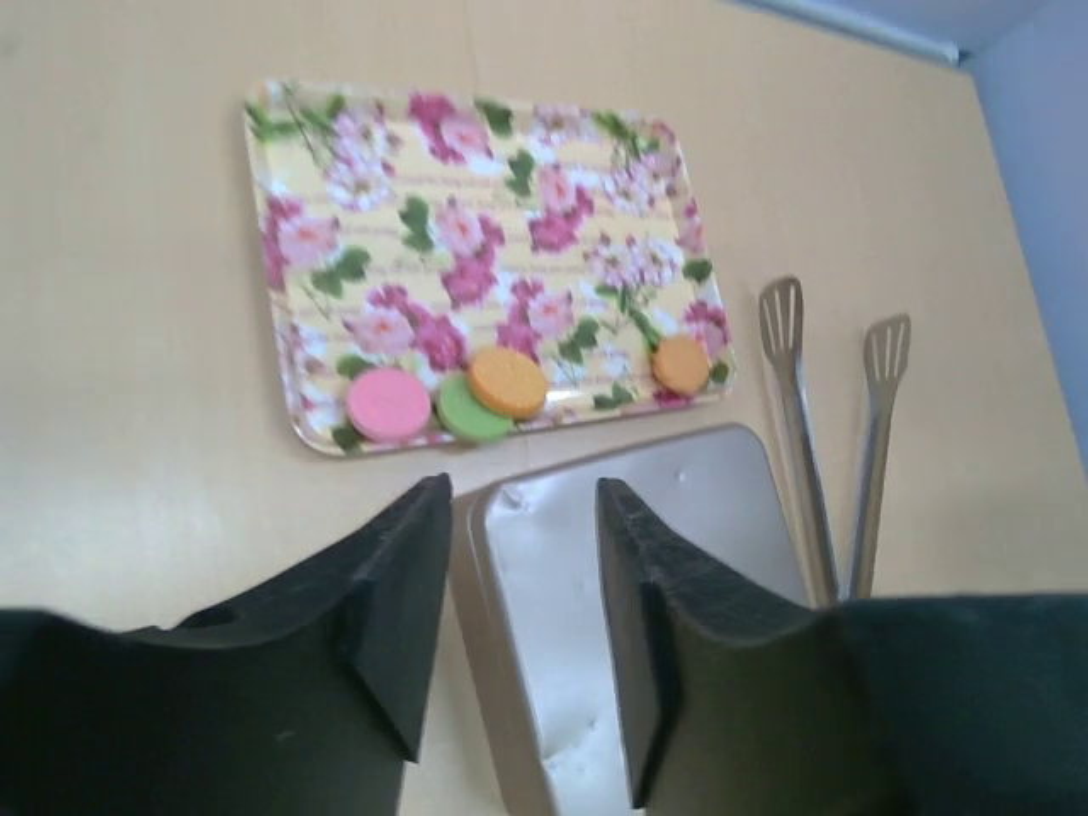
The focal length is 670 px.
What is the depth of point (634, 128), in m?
0.483
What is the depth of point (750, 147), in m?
0.545
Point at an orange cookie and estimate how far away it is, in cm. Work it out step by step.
Location: (507, 383)
Opposite edges: (470, 364), (545, 401)
Size in the image = sqrt((545 - 470)^2 + (401 - 364)^2) = 84 px
True size: about 4.7 cm
Distance = focal length * true size / size in the image = 670 * 4.7 / 84 = 37.5 cm
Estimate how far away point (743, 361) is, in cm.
48.9
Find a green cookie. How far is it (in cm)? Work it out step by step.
Location: (471, 413)
Opposite edges: (439, 387), (496, 441)
Size in the image = sqrt((496 - 439)^2 + (441 - 387)^2) = 79 px
True size: about 4.3 cm
Distance = focal length * true size / size in the image = 670 * 4.3 / 79 = 36.5 cm
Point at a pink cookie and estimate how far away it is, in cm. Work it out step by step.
Location: (388, 407)
Opposite edges: (345, 406), (430, 406)
Size in the image = 430 - 345 = 85 px
True size: about 4.4 cm
Distance = focal length * true size / size in the image = 670 * 4.4 / 85 = 34.7 cm
